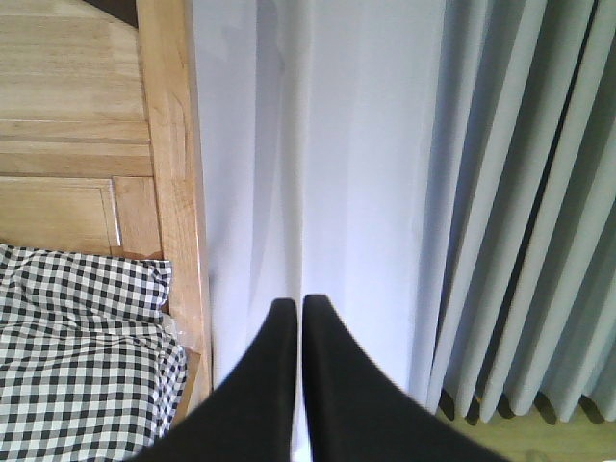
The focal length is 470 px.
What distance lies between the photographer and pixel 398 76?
2.593ft

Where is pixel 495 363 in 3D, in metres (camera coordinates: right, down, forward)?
(0.469, 0.360, 1.140)

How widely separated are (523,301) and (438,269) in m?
0.21

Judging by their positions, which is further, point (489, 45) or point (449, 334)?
point (449, 334)

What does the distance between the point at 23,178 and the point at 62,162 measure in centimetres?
6.8

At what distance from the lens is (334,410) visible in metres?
0.07

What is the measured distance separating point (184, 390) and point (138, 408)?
0.17 meters

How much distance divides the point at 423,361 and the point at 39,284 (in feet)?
2.74

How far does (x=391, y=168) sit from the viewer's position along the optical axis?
2.765ft

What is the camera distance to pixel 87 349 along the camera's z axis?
65.8 cm

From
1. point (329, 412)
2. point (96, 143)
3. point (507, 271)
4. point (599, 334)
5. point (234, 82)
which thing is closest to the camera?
point (329, 412)

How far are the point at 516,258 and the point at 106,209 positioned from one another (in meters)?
0.82

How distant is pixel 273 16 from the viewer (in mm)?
770

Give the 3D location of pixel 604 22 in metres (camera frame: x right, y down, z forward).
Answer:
(0.520, -0.320, 0.809)

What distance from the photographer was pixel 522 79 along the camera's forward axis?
0.87m

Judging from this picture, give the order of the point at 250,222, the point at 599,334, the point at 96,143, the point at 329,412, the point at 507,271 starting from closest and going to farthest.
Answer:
the point at 329,412
the point at 96,143
the point at 250,222
the point at 507,271
the point at 599,334

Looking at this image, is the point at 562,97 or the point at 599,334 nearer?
the point at 562,97

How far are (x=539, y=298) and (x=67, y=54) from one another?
1078 millimetres

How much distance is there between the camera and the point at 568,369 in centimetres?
119.8

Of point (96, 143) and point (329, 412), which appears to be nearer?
point (329, 412)

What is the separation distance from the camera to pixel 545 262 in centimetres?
109.2

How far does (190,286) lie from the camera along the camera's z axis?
2.671ft

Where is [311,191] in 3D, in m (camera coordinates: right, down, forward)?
(0.024, -0.035, 0.816)
